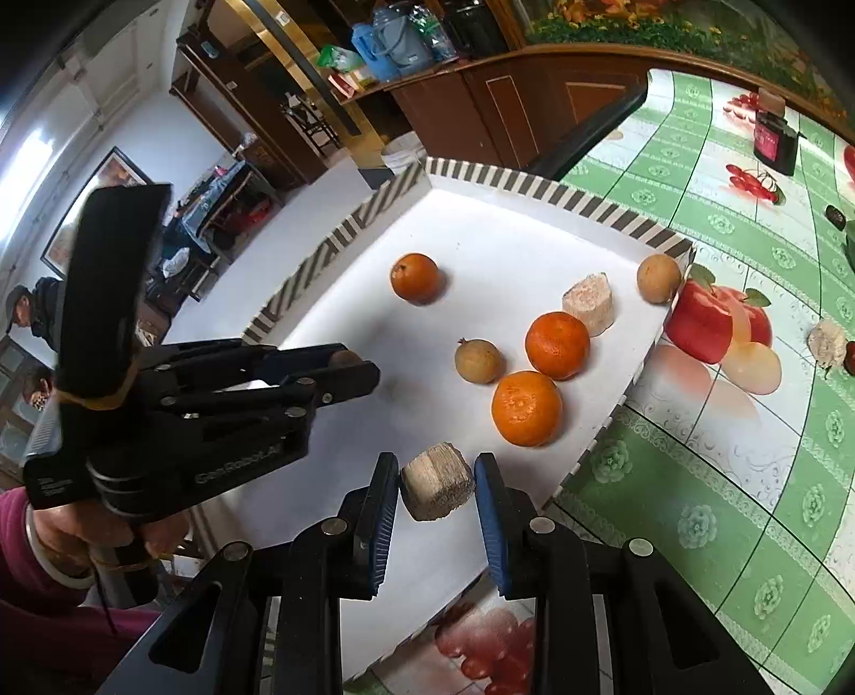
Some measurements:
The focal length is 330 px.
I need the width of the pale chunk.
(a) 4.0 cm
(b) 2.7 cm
(b) 2.7 cm
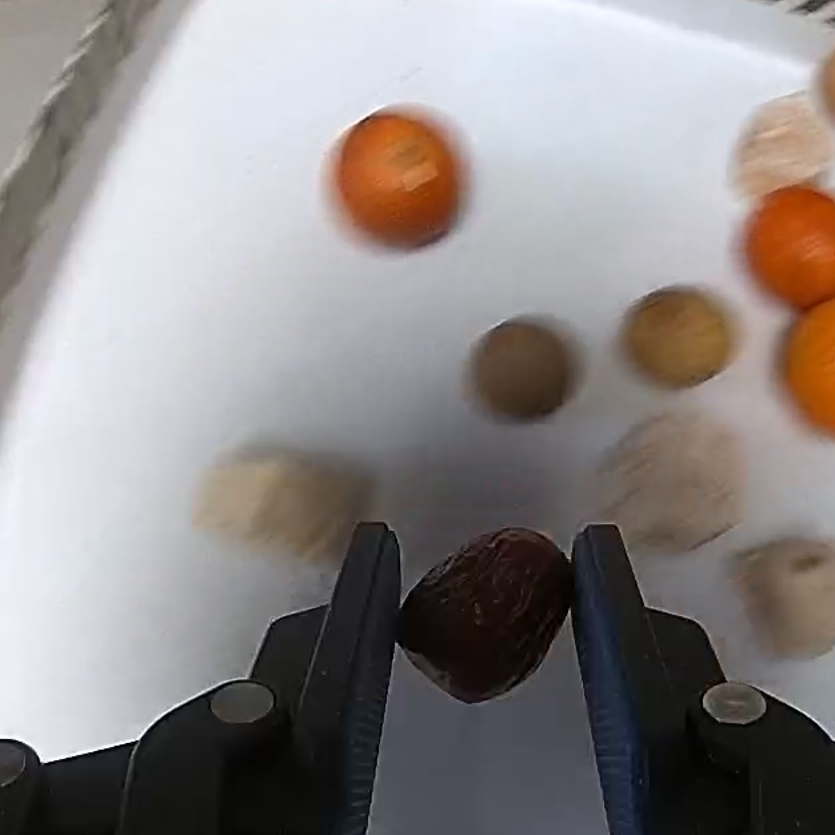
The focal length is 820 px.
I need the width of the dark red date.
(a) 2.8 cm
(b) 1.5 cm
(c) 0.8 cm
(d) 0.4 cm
(a) 2.8 cm
